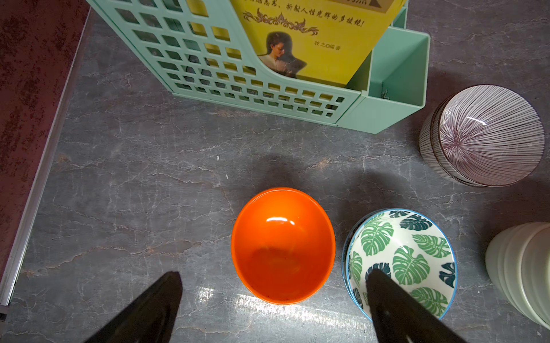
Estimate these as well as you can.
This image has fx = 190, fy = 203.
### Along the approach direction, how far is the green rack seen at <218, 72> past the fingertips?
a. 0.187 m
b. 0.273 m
a. 0.187 m

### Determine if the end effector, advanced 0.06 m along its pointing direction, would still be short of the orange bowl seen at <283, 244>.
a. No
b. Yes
b. Yes

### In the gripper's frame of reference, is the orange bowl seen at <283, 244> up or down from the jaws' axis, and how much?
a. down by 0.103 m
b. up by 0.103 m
a. down by 0.103 m

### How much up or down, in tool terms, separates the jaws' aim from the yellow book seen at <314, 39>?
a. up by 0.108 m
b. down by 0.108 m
a. up by 0.108 m

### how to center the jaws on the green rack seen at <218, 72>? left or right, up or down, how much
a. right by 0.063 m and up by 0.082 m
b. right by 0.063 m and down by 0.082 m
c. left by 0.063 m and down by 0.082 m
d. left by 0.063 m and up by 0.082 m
d. left by 0.063 m and up by 0.082 m

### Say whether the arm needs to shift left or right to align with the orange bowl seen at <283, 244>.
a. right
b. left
a. right

